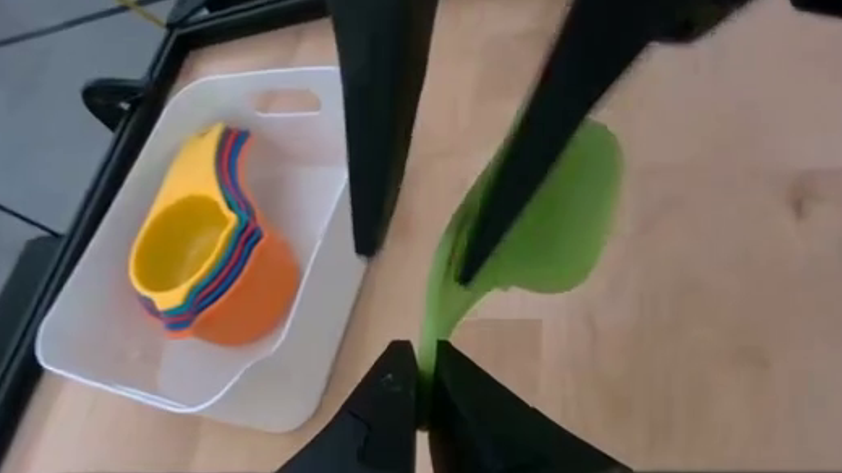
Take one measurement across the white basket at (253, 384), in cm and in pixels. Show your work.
Real size ≈ 15.1 cm
Edge pixels: (119, 194), (362, 278)
Size in the image = √((362 - 119)² + (278 - 194)²) = 257 px
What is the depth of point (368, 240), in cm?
11.7
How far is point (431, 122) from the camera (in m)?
0.350
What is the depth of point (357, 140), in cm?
11.0
